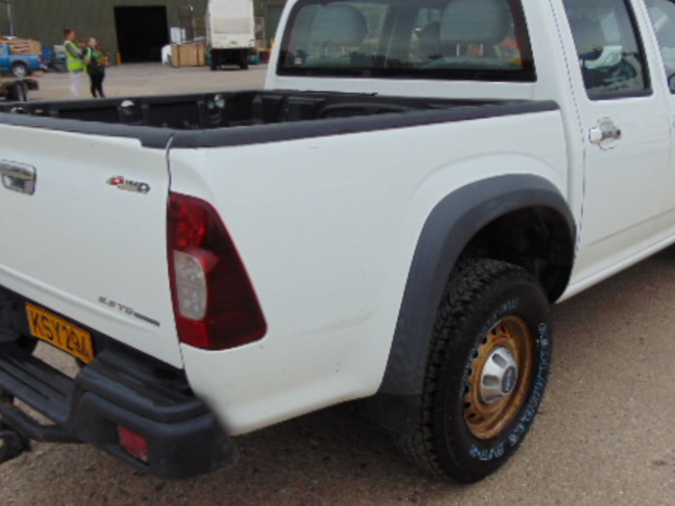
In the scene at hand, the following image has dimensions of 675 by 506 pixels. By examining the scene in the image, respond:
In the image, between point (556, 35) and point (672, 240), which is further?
point (672, 240)

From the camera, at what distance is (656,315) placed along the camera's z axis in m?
4.31

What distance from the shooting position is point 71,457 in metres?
3.01

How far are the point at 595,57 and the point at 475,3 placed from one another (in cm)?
58

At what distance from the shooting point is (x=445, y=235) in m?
2.29

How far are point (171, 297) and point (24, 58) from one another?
92.3 ft

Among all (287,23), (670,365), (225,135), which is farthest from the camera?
(287,23)

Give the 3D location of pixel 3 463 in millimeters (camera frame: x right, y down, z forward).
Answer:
(-1274, 806, 2880)

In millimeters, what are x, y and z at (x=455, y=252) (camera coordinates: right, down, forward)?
(375, -3, 2333)

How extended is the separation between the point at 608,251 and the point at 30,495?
105 inches

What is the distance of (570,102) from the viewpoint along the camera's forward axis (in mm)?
2984

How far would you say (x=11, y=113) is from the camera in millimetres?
2736

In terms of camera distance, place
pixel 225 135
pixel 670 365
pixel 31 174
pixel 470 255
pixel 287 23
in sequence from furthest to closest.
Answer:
pixel 287 23 > pixel 670 365 > pixel 470 255 > pixel 31 174 > pixel 225 135

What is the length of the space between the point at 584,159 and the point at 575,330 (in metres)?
1.41

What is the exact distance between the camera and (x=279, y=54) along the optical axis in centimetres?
436

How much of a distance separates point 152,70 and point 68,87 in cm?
1142

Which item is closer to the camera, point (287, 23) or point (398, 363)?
point (398, 363)

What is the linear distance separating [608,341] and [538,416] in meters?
0.97

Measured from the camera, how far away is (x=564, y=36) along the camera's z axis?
10.00 feet

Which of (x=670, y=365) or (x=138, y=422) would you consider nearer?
(x=138, y=422)

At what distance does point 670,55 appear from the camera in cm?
382

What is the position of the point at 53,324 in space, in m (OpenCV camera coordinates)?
(-0.91, 0.23, 2.41)

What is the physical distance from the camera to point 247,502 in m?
2.70
